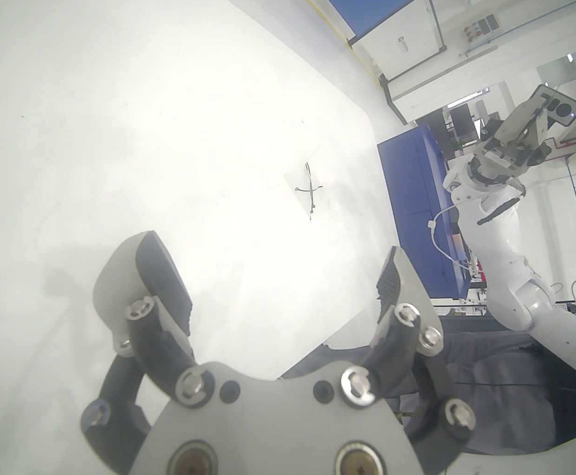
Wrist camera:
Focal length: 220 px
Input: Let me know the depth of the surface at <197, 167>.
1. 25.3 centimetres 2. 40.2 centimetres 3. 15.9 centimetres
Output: 1
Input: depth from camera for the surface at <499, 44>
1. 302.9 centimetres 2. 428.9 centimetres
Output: 1
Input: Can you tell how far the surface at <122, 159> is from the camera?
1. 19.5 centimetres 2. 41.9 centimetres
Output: 1
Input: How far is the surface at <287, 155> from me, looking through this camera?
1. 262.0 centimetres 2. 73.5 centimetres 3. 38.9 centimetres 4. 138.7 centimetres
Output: 3
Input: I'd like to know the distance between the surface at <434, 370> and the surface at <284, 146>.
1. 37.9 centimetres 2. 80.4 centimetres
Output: 1
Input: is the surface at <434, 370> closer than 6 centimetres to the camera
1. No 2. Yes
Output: 1
